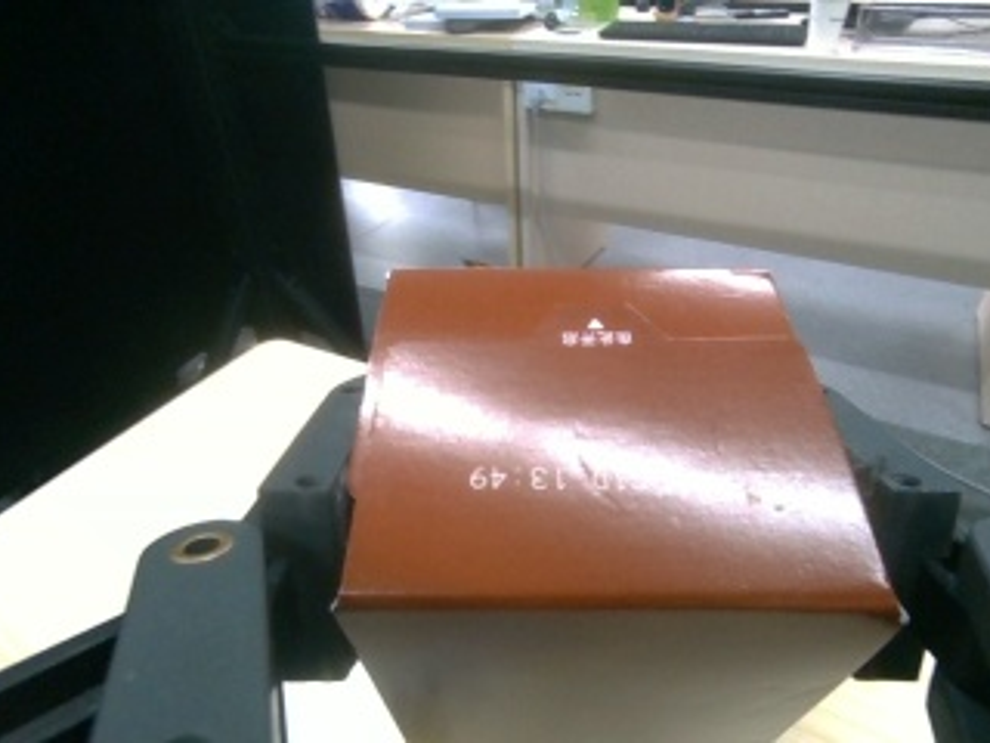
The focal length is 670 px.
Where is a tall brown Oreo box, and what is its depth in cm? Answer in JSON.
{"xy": [614, 580], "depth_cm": 6.5}
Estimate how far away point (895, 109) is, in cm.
88.5
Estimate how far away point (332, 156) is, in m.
1.322
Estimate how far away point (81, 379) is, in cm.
126.8
